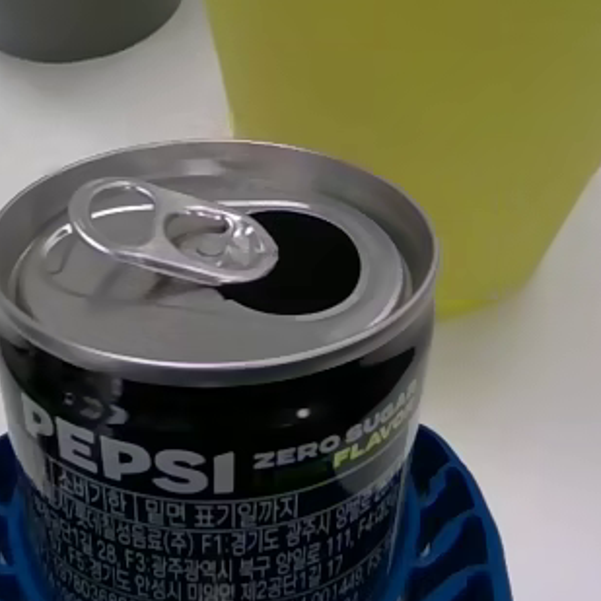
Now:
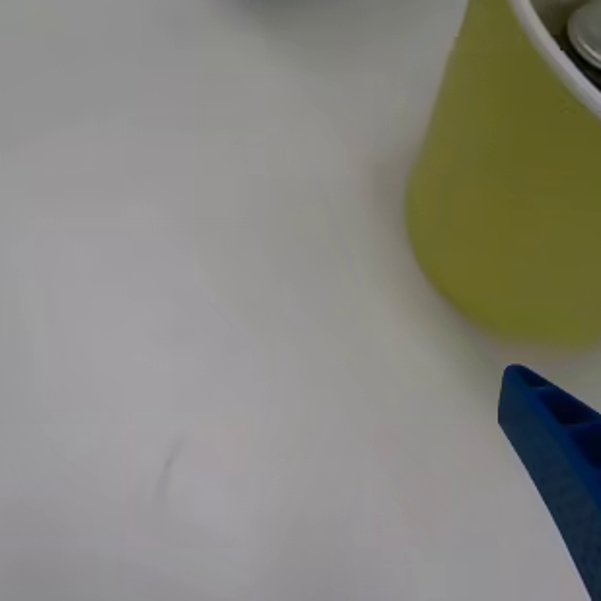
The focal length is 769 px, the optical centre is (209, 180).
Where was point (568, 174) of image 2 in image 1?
[326, 38]
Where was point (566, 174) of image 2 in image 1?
[325, 40]
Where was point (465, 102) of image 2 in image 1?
[224, 35]
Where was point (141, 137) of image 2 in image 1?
out of view
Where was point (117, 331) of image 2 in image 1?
out of view
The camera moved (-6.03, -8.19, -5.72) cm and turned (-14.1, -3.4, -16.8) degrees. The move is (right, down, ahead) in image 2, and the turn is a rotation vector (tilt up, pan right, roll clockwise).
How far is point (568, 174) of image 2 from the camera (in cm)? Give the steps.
Match in image 1: (326, 38)
Lens distortion: small
With the camera's turn undone = (326, 38) rotated by (14.1, 3.4, 16.8) degrees = (452, -120)
Parallax in y = -120 - 174 = -294 px
Pixels from centre = -120 - 180 = -300 px
Depth = (focal length * move down - pixels from centre * move ahead) / parallax = (769 * (-8.19) - (-300) * (-5.72)) / (-294) = (-6298.11 - 1716) / (-294) = -8014.11 / (-294) = 27.3 cm
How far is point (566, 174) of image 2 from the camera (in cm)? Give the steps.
Match in image 1: (325, 40)
Lens distortion: small
With the camera's turn undone = (325, 40) rotated by (14.1, 3.4, 16.8) degrees = (450, -118)
Parallax in y = -118 - 174 = -292 px
Pixels from centre = -118 - 180 = -298 px
Depth = (focal length * move down - pixels from centre * move ahead) / parallax = (769 * (-8.19) - (-298) * (-5.72)) / (-292) = (-6298.11 - 1704.56) / (-292) = -8002.67 / (-292) = 27.4 cm
